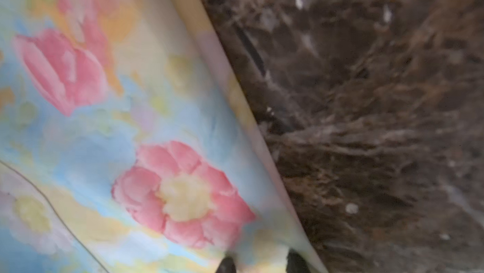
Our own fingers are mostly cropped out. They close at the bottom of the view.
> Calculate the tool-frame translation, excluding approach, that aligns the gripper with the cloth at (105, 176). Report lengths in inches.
Move 2.5 inches left and 1.2 inches up.
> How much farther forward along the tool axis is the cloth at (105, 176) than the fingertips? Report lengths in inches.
The cloth at (105, 176) is 0.6 inches ahead.
